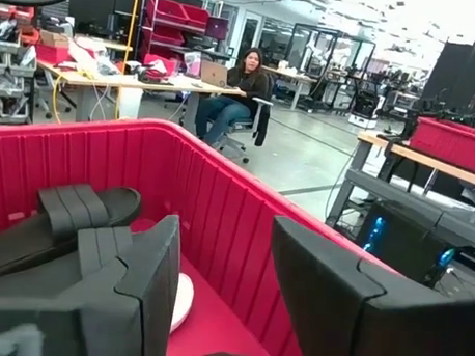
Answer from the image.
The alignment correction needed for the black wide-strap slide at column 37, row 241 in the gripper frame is 21.7 cm left and 18.8 cm down.
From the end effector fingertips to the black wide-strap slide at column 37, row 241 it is 40.8 cm.
